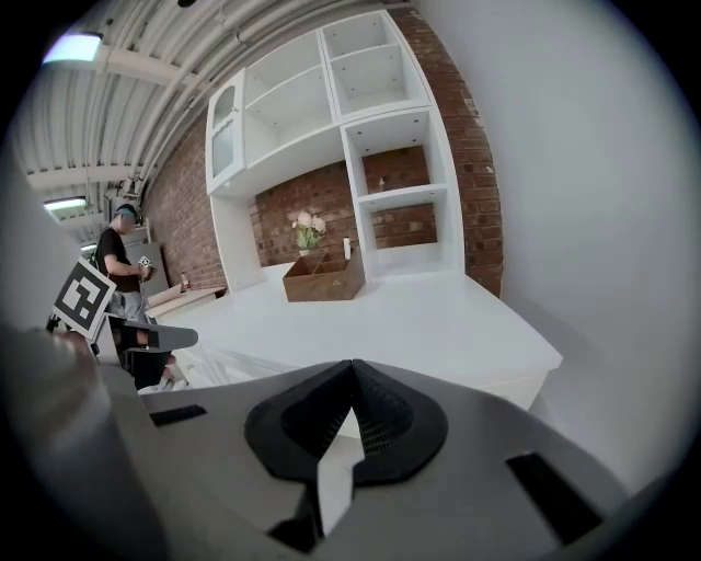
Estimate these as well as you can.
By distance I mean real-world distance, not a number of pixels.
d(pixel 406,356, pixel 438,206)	53.5 cm.
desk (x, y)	437,319
